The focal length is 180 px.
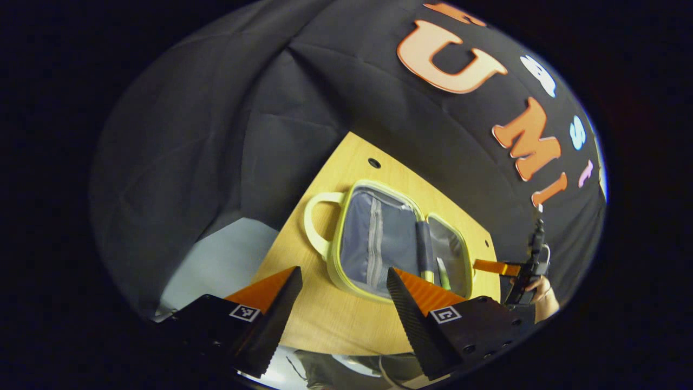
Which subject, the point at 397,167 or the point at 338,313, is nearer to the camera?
the point at 338,313

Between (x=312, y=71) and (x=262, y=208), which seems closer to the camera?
(x=312, y=71)

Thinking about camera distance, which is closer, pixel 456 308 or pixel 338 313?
pixel 456 308

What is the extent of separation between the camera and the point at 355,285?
25.4cm

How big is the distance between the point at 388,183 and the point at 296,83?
0.53 m

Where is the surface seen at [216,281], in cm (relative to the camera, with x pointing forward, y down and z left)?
(68.7, 55.2, 74.9)

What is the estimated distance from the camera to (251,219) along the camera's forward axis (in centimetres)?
103.5

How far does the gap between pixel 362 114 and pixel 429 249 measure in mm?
561

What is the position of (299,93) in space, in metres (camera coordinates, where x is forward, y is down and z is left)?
(0.505, -0.429, 0.168)

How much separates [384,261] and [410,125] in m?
0.53

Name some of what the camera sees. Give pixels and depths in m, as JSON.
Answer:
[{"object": "suitcase", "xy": [398, 238], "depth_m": 0.374}, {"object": "wooden counter", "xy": [325, 319], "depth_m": 0.212}]

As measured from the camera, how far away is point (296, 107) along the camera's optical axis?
54.6 cm

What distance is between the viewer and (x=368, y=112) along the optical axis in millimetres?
569

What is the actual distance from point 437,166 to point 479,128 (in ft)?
0.91

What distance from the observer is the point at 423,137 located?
1.903ft

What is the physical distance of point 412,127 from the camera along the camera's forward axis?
1.839 feet

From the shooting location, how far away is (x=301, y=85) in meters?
0.48
